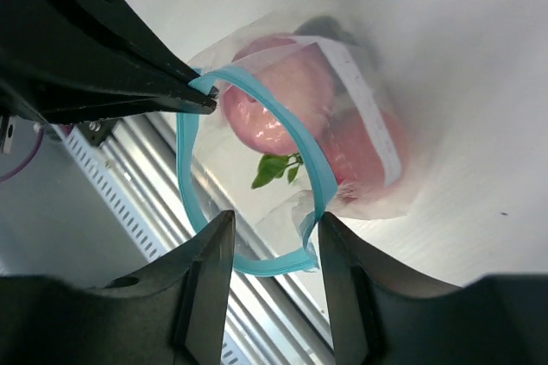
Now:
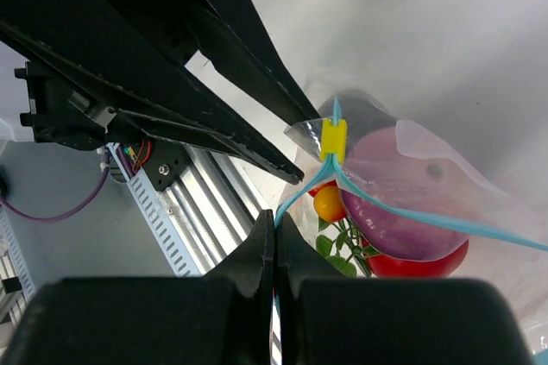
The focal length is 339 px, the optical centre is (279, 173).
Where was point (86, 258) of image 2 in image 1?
[37, 218]
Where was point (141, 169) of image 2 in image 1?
[75, 128]
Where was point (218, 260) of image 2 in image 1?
[157, 205]
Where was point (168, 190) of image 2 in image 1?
[103, 145]
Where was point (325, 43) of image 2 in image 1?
out of view
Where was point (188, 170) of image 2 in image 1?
[118, 124]
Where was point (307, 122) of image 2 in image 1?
moved
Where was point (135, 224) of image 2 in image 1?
[78, 181]
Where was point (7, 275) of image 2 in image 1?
out of view
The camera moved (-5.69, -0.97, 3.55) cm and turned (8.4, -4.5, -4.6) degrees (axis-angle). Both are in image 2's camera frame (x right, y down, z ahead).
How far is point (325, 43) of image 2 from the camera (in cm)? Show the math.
Match in image 1: out of view, so can't triangulate
Estimated depth ≈ 33.9 cm
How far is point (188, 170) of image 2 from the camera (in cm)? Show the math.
Match in image 1: (118, 124)
Lens distortion: small
Without the rotation = (118, 124) rotated by (-8.4, 4.5, 4.6) degrees = (154, 164)
Parallax in x = 154 - 188 = -34 px
Pixels from centre = 154 - 279 = -125 px
Depth = (focal length × move right - pixels from centre × move ahead) / parallax = (339 × (-5.69) - (-125) × 3.55) / (-34) = (-1928.91 - (-443.75)) / (-34) = -1485.16 / (-34) = 43.7 cm
